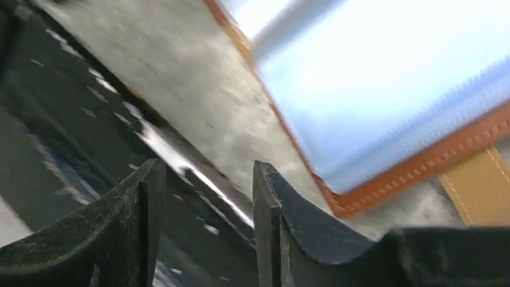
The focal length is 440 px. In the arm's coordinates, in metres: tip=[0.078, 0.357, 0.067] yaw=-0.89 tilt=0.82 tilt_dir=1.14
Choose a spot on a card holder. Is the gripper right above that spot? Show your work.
Card holder: at (405, 76)
Going straight down, the gripper lands at: (271, 139)
Gap right in the picture: about 0.057 m
Gap up in the picture: about 0.032 m
Picture right, in the arm's axes = (cos(yaw), sin(yaw)) = (cos(-0.89), sin(-0.89)) = (0.629, -0.777)
Picture up, in the arm's axes = (-sin(yaw), cos(yaw)) = (0.777, 0.629)
Move = gap right * picture right + gap up * picture up = 0.057 * (0.629, -0.777) + 0.032 * (0.777, 0.629) = (0.061, -0.024) m
Target = tip + move = (0.078, 0.357) + (0.061, -0.024) = (0.139, 0.333) m
Distance to move = sqrt(0.061^2 + (-0.024)^2) = 0.066 m
Lined up (within 0.02 m)? 0.066 >= 0.02, so no
